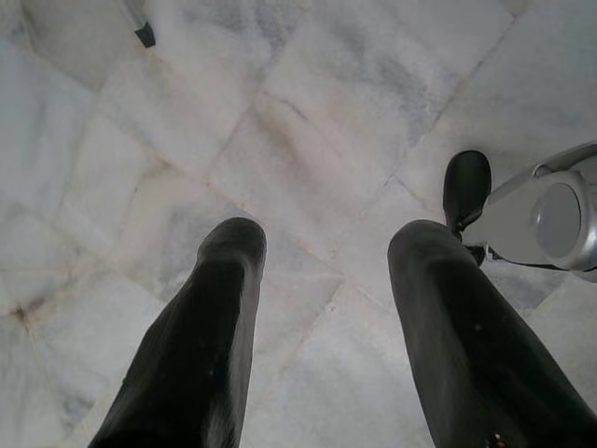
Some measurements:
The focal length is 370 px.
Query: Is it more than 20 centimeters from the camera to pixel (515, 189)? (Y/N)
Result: Y
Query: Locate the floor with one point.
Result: (308, 141)
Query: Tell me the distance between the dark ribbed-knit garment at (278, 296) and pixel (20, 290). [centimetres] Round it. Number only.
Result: Dark ribbed-knit garment not found
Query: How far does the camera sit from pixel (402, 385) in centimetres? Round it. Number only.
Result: 65
